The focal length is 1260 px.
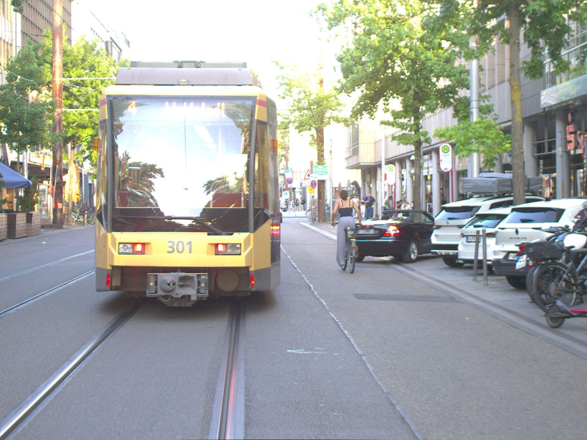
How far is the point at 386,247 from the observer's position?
103ft

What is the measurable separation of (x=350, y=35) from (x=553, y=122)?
7426 millimetres

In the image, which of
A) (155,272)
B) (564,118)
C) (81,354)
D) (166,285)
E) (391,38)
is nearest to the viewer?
(81,354)

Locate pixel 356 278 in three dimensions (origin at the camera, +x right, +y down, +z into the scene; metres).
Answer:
(1.26, 1.17, 25.07)

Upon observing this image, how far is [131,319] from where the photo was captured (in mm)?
15991

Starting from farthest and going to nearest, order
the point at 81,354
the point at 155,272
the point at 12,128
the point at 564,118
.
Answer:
the point at 12,128, the point at 564,118, the point at 155,272, the point at 81,354

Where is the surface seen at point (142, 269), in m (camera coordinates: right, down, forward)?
(-1.84, 0.60, 15.29)

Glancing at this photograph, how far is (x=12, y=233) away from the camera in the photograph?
44874mm

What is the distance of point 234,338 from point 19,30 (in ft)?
206

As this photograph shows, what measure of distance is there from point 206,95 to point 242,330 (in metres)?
3.15

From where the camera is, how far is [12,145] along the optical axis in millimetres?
58149

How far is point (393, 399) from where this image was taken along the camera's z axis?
9775 millimetres

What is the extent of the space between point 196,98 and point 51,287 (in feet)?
24.3

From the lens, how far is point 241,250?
50.9ft

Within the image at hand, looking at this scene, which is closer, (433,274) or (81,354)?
(81,354)

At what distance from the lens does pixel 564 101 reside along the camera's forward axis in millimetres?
35752

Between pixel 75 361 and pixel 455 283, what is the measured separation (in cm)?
1375

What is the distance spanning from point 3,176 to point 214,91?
1123 inches

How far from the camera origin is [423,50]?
37082mm

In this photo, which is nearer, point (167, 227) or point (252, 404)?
point (252, 404)

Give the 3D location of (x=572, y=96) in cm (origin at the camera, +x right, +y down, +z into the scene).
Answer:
(768, -337, 3465)

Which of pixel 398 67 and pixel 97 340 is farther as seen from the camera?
pixel 398 67

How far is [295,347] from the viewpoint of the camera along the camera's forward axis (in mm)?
12995
